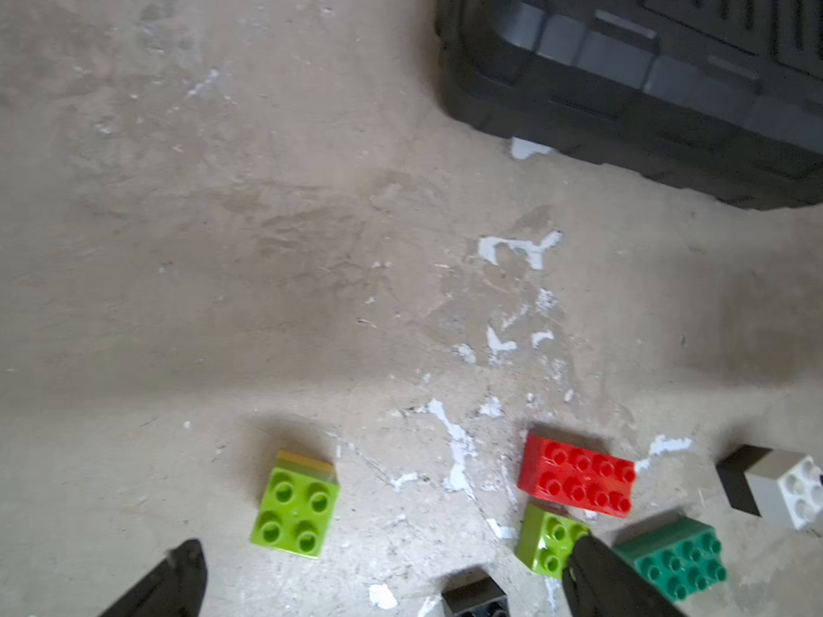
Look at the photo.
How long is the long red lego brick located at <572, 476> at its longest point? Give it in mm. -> 68mm
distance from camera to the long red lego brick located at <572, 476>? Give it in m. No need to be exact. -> 0.23m
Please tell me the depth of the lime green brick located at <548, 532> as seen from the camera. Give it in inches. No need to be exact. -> 9in
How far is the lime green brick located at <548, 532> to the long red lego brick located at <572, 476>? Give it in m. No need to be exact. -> 0.03m
